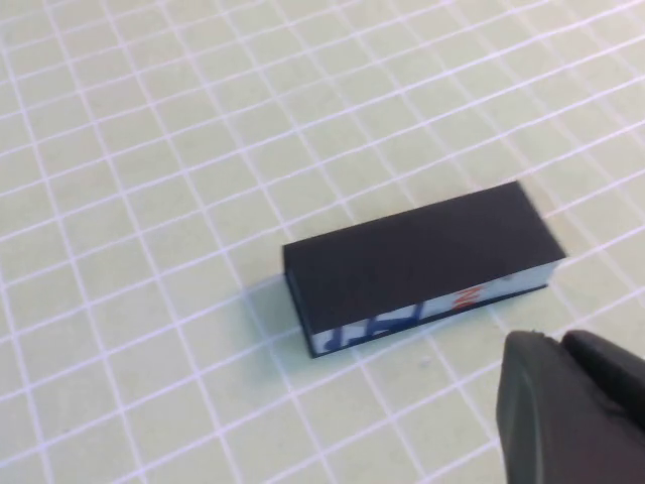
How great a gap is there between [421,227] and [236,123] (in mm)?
194

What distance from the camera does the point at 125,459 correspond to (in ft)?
1.180

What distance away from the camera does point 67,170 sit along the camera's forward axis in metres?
0.478

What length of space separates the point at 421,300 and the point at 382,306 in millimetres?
24

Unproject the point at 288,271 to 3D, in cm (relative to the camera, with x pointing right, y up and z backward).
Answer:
(-1.9, -1.4, -39.2)

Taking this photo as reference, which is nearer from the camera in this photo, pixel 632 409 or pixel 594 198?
pixel 632 409

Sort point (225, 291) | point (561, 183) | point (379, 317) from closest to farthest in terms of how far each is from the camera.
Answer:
1. point (379, 317)
2. point (225, 291)
3. point (561, 183)

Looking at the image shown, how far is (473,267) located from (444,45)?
0.844ft

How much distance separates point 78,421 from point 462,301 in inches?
9.80

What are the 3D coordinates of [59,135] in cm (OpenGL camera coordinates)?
(-21.0, 9.3, -49.8)

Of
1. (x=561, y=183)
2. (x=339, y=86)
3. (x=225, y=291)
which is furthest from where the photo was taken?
(x=339, y=86)

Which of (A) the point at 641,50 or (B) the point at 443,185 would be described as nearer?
(B) the point at 443,185

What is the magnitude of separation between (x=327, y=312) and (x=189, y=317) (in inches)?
3.98

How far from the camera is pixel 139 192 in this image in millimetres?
466

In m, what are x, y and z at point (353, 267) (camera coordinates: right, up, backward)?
(0.022, -0.011, -0.381)

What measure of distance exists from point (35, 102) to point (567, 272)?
444mm

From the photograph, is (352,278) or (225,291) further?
(225,291)

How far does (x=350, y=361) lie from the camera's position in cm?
39.0

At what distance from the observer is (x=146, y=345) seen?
0.399 meters

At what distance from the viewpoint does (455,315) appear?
16.01 inches

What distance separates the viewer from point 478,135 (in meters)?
0.492

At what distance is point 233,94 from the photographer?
52.1 centimetres

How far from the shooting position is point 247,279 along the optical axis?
0.424 m
